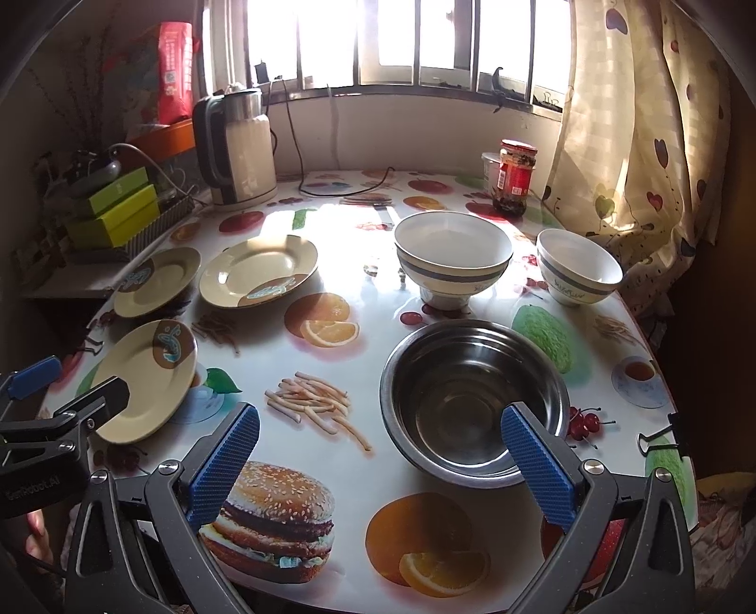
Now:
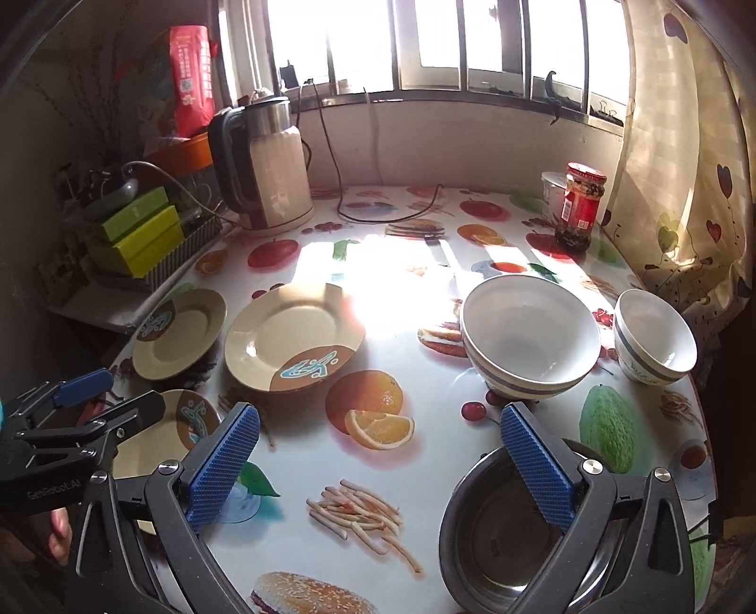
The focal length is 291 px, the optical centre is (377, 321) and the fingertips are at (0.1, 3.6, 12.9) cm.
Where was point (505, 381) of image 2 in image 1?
[432, 272]
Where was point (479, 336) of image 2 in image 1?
[409, 245]
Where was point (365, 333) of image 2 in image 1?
[318, 263]
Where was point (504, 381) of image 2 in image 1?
[431, 272]
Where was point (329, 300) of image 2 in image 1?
[289, 246]
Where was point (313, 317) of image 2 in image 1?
[276, 259]
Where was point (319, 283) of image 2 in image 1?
[281, 236]
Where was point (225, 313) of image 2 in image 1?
[199, 263]
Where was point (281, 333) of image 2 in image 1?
[248, 272]
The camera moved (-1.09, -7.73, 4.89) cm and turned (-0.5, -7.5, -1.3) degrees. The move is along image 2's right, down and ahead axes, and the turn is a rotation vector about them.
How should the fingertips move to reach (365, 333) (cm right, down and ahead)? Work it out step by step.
In image 1: (318, 263)
Lens distortion: small
Corrected for the turn = (318, 263) rotated by (0.5, 7.5, 1.3) degrees = (358, 261)
Shift in y = 261 - 333 = -72 px
Pixels from centre = 261 - 321 = -60 px
Depth = (focal length * move down - pixels from centre * move ahead) / shift = (291 * (-7.73) - (-60) * 4.89) / (-72) = (-2249.43 - (-293.4)) / (-72) = -1956.03 / (-72) = 27.2 cm
Right of the camera = (x - centre x) * depth / focal length = (365 - 377) * 27.2 / 291 = -1.1 cm
Down from the camera = (y - centre y) * depth / focal length = (333 - 321) * 27.2 / 291 = 1.1 cm
From the fingertips = (right, down, depth) - fingertips = (-1.1, 1.1, 27.2) - (0.1, 3.6, 12.9) = (-1.2, -2.5, 14.3) cm
Between the fingers? no
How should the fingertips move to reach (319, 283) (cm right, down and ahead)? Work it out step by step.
In image 1: (281, 236)
Lens distortion: too large to triangulate
Estimated depth ~ 32.6 cm
Right of the camera = (x - centre x) * depth / focal length = (319 - 377) * 32.6 / 291 = -6.5 cm
Down from the camera = (y - centre y) * depth / focal length = (283 - 321) * 32.6 / 291 = -4.3 cm
From the fingertips = (right, down, depth) - fingertips = (-6.5, -4.3, 32.6) - (0.1, 3.6, 12.9) = (-6.6, -7.9, 19.7) cm
Between the fingers? no
